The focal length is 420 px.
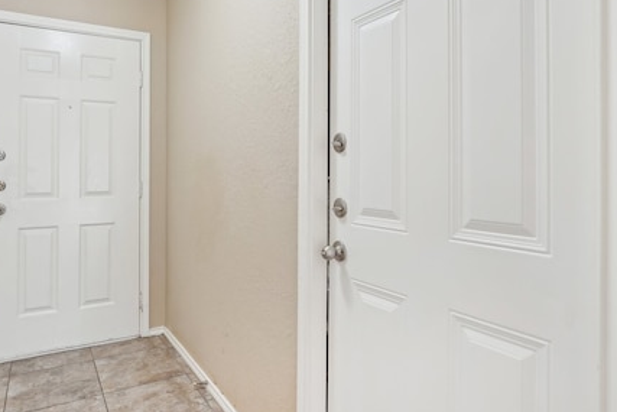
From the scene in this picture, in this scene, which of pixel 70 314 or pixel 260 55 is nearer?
pixel 260 55

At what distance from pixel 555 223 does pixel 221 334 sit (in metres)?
1.60

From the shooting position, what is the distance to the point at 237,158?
1847 mm

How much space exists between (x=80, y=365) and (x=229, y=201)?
1.39 metres

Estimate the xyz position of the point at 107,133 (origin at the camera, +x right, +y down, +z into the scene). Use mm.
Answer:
(-1309, -469, 2555)

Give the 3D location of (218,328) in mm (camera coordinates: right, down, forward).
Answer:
(-450, 598, 2073)

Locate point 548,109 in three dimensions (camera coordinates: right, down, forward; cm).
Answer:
(44, -18, 83)

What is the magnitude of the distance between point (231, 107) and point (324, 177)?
74 cm

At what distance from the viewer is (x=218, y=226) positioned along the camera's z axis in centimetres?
204

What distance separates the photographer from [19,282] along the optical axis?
2368 millimetres

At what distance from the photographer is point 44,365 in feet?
7.63

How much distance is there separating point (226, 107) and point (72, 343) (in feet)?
5.98

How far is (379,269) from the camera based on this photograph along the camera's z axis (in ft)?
4.00

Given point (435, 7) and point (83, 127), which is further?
point (83, 127)

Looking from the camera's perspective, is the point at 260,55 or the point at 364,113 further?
the point at 260,55

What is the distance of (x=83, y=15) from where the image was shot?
95.2 inches

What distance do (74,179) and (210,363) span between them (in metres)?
1.39

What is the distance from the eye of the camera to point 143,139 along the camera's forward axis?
2.69 meters

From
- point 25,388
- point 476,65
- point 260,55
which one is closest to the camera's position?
point 476,65

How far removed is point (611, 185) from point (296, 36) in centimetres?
102

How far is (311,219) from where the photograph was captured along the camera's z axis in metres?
1.37

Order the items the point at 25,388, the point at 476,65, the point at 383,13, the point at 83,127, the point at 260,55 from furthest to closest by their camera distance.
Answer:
the point at 83,127 → the point at 25,388 → the point at 260,55 → the point at 383,13 → the point at 476,65

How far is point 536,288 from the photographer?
873 millimetres
